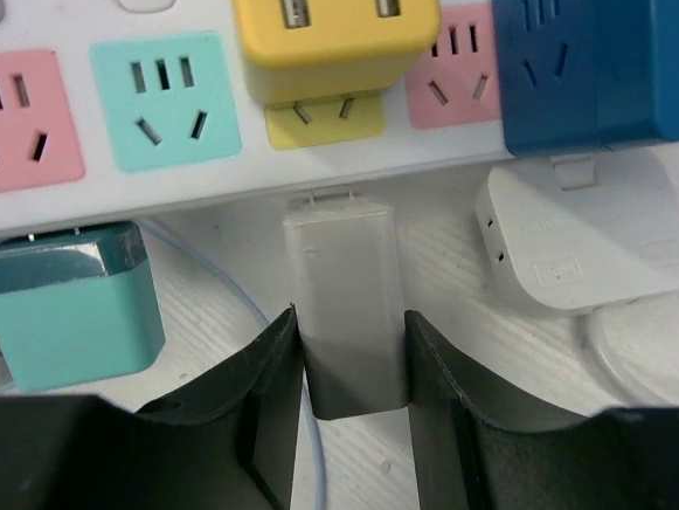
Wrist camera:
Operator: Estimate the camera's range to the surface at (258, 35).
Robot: It's about 3.4 inches away.
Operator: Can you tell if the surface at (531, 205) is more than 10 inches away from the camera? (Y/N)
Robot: N.
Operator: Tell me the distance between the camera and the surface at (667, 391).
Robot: 6.6 inches, roughly.
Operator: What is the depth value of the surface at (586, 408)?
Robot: 6.8 inches.
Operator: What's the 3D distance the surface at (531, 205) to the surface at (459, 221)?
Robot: They're about 1.7 inches apart.
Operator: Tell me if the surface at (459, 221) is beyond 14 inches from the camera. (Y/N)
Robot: N.
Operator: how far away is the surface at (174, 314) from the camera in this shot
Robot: 8.7 inches from the camera.
